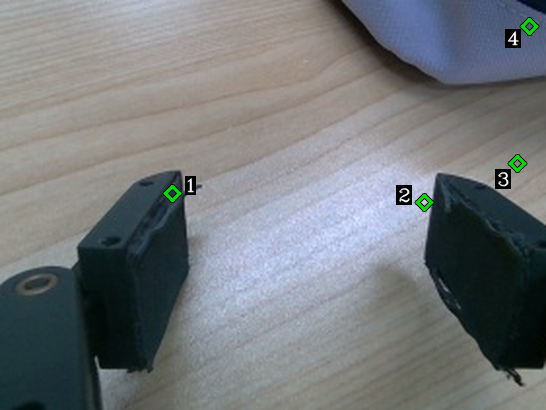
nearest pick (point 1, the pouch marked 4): point 1
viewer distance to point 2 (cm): 12.2
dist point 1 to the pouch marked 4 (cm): 10.5
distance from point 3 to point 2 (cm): 3.8
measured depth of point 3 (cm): 13.3
